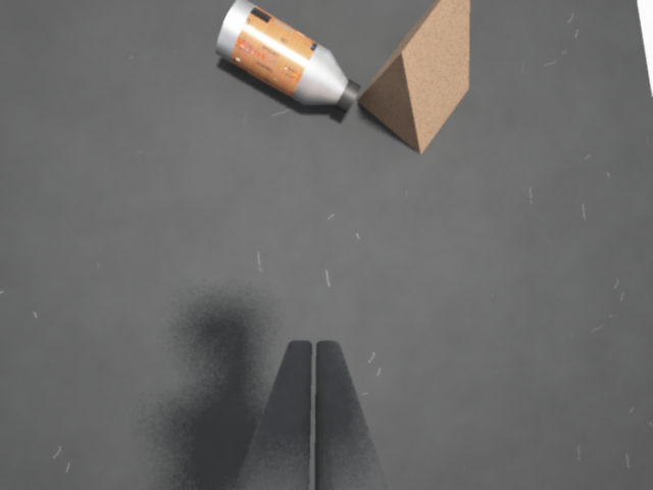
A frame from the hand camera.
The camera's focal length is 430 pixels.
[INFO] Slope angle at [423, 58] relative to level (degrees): 55
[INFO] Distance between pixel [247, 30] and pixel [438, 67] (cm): 17
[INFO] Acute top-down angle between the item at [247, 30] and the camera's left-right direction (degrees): 27
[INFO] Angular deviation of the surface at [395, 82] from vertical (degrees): 0
